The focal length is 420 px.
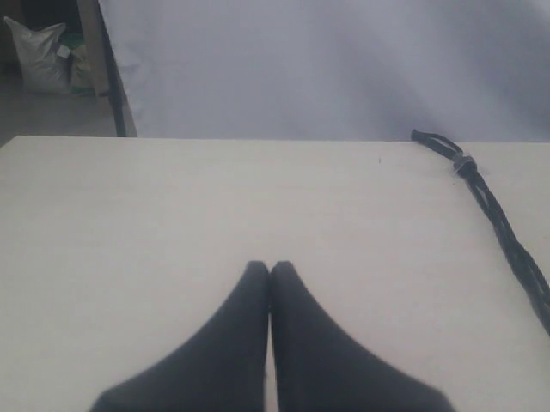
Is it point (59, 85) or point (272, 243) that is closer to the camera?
point (272, 243)

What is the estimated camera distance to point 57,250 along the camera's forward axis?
1.440 feet

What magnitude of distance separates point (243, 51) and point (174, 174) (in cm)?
42.1

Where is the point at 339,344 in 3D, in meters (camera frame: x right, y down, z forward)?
(0.011, 0.027, 0.073)

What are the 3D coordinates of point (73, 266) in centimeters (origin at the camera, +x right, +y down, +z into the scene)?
(-19.6, 7.8, 41.8)

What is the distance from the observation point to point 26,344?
1.097 ft

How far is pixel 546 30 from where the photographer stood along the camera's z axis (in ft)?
2.88

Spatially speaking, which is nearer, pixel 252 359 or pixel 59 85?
pixel 252 359

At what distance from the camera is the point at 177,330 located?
1.156 ft

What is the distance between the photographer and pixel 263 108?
0.96 metres

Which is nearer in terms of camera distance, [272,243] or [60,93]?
[272,243]

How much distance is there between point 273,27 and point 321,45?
0.11m

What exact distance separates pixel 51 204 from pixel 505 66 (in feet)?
2.99

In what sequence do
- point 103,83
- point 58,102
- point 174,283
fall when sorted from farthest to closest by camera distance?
point 58,102, point 103,83, point 174,283

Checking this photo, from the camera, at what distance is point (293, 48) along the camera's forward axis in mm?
902

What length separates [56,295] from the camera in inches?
15.06

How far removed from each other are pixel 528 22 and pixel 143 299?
0.92m

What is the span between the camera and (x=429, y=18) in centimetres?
88.0

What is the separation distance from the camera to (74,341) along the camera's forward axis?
0.34 m

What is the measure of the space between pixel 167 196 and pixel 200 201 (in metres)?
0.04

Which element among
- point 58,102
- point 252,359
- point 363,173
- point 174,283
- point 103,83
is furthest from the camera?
point 58,102

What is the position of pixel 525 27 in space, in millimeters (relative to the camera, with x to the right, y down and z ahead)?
(521, -329, 883)

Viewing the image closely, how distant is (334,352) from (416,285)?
36.8 cm
